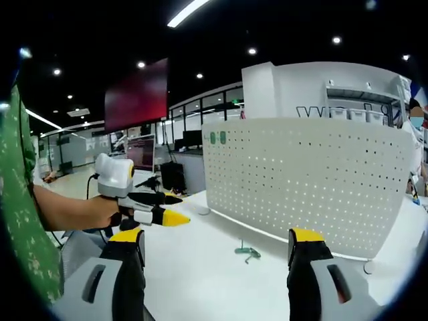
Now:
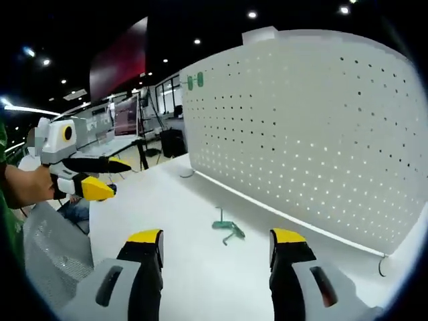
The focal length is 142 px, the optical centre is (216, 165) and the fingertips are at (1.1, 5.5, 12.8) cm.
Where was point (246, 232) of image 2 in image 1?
[261, 254]
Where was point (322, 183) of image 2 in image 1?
[322, 211]
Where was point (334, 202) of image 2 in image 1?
[331, 223]
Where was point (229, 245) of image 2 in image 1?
[250, 263]
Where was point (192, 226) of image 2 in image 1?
[219, 253]
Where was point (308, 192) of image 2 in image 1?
[313, 217]
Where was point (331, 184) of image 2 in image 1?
[328, 210]
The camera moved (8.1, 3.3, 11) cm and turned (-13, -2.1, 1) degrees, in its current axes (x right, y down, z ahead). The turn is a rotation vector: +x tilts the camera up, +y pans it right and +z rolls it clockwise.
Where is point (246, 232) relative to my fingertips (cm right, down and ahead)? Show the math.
Match in image 1: (261, 254)
Lens distortion: too large to triangulate
Depth ≈ 26.4 cm
Right of the camera ≈ 6.1 cm
Down from the camera ≈ 13.9 cm
From the fingertips = (right, down, depth) − fingertips = (6.1, 13.9, 26.4) − (1.1, 5.5, 12.8) = (5.0, 8.4, 13.6) cm
Between the fingers? no
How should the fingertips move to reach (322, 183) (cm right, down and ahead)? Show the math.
Match in image 1: (322, 211)
Lens distortion: too large to triangulate
Depth ≈ 20.0 cm
Right of the camera ≈ 18.9 cm
Down from the camera ≈ 3.2 cm
From the fingertips = (right, down, depth) − fingertips = (18.9, 3.2, 20.0) − (1.1, 5.5, 12.8) = (17.8, -2.3, 7.2) cm
Between the fingers? no
